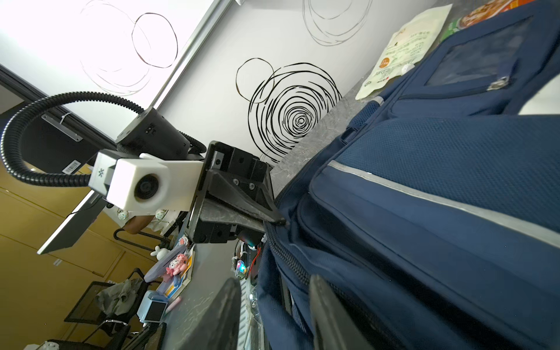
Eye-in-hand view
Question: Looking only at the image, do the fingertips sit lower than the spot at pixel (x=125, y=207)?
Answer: Yes.

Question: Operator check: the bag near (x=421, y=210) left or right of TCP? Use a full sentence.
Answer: For alignment with the bag near (x=421, y=210), the direction of travel is right.

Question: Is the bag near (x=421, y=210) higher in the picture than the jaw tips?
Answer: Yes.

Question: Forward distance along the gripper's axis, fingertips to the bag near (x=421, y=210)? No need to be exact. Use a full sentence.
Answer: In the gripper's forward direction, the gap from the tips to the bag near (x=421, y=210) measures 4 centimetres.

